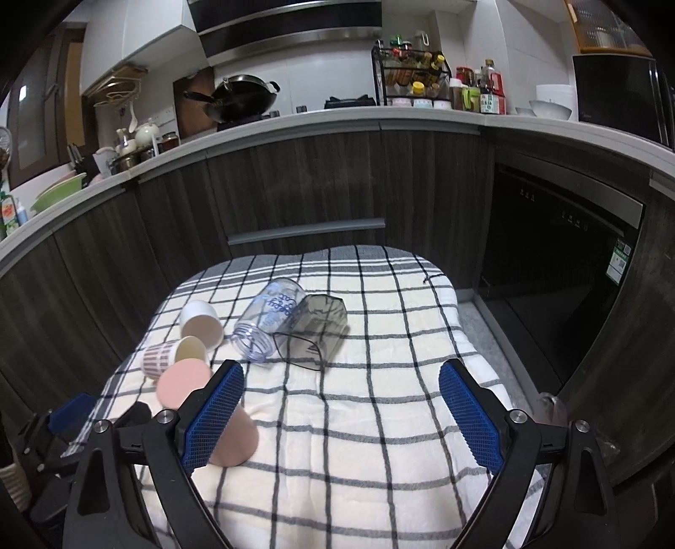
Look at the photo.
**What depth does the camera see point column 464, row 491 at, in cm? Round it.**
17

**Which object lies further away from the lens, point column 197, row 290 or point column 521, row 238?**
point column 521, row 238

**How far is point column 402, row 434 located from point column 527, row 326, in cm? Round it.**
69

**how far apart point column 464, row 491 and point column 224, row 309
Measure in cm. Round it.**
46

**Give the 3D distance separating point column 517, row 314 and point column 521, row 238. Measure in cm. Round it.**
25

**Depth estimate for point column 527, row 326, please. Measure in cm. Round it.**
67

